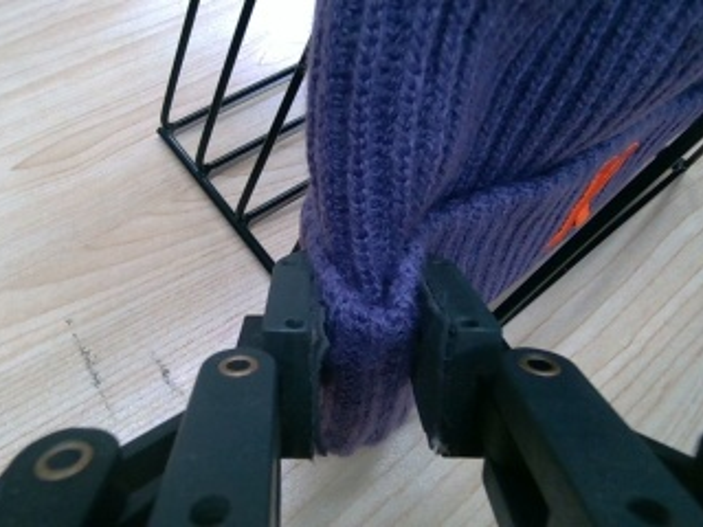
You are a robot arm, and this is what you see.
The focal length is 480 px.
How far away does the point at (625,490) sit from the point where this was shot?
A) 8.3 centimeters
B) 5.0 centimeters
B)
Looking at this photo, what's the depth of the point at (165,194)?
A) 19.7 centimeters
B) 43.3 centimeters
A)
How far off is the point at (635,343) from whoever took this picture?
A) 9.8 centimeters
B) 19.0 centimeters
B)
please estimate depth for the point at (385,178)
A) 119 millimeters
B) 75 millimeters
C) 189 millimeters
B)
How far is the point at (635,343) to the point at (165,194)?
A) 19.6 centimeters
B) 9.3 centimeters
A)
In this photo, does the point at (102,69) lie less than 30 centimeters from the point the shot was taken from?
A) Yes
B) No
A)
